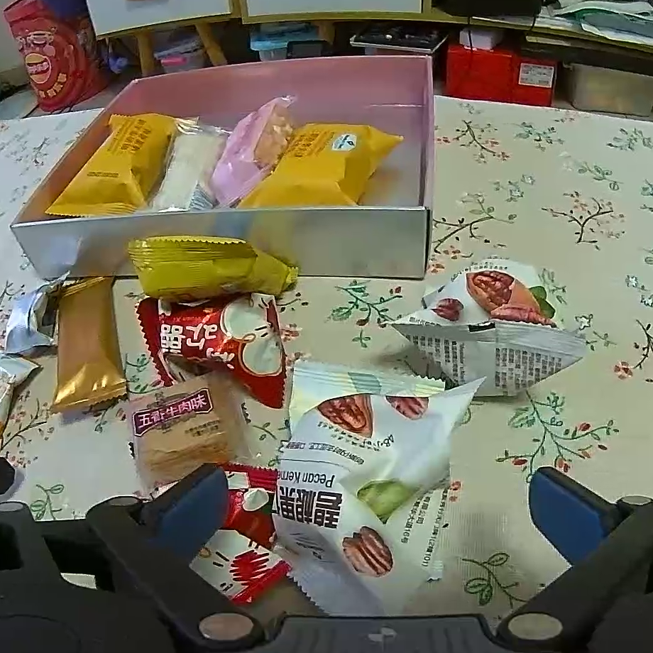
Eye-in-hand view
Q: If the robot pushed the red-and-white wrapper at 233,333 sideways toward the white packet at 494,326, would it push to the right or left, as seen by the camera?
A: Right
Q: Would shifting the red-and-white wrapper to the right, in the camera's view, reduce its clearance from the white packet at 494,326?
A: Yes
